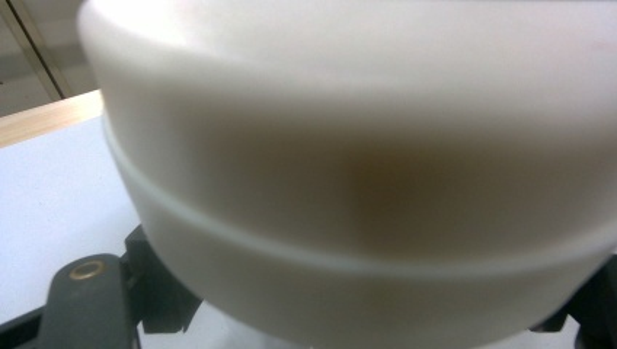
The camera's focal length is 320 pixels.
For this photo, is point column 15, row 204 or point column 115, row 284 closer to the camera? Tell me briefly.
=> Point column 115, row 284, by the look of it.
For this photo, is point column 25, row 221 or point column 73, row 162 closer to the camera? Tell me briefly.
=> Point column 25, row 221, by the look of it.
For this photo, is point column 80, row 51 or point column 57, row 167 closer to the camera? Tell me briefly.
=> Point column 57, row 167, by the look of it.
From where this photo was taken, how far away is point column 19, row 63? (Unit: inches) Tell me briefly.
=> Around 40.8 in.
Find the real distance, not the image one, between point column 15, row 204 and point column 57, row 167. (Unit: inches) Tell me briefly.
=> Best guess: 1.2 in.
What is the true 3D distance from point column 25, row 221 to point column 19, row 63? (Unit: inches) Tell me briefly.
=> approx 49.3 in
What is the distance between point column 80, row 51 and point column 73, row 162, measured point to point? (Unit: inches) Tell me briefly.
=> roughly 49.1 in
